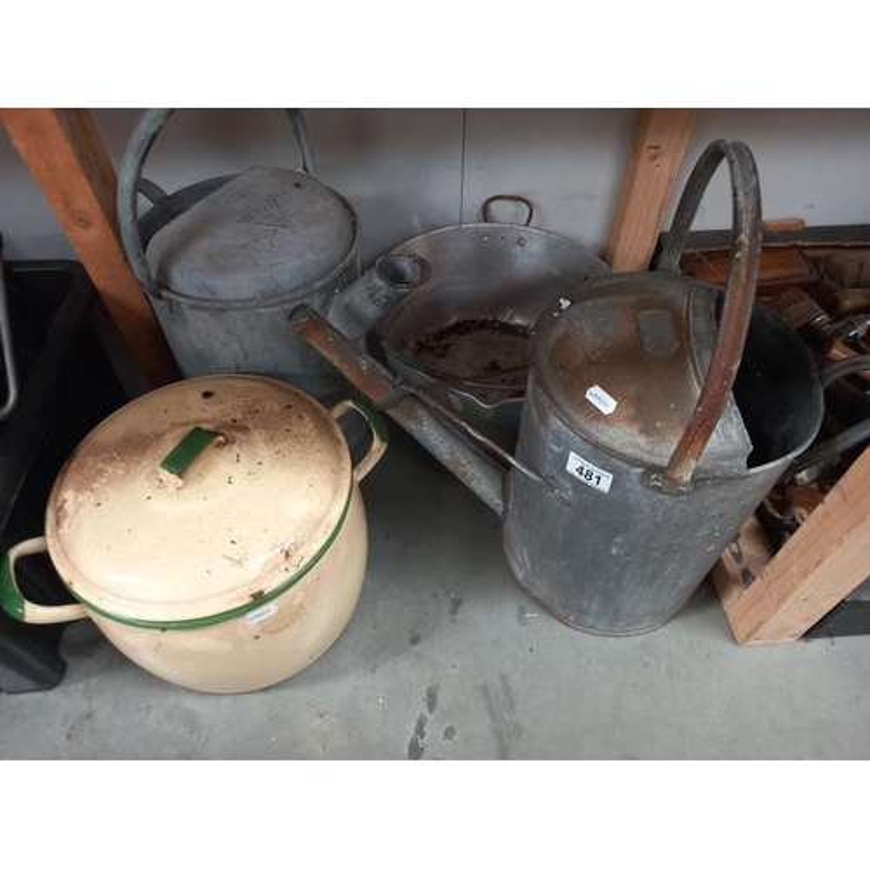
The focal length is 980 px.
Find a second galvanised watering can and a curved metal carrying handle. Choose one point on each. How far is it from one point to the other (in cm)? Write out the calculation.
Second galvanised watering can: at (630, 423), depth ~ 86.7 cm
Curved metal carrying handle: at (735, 293), depth ~ 74.8 cm
Gap in the image plane ~ 11.3 cm
Depth gap = 86.7 - 74.8 = 11.9 cm
Total distance = sqrt(gap in the image plane**2 + depth gap**2) = sqrt(11.3**2 + 11.9**2) = 16.4 cm
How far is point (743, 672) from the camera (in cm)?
114.7
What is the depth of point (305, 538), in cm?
93.7
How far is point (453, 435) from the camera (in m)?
1.092
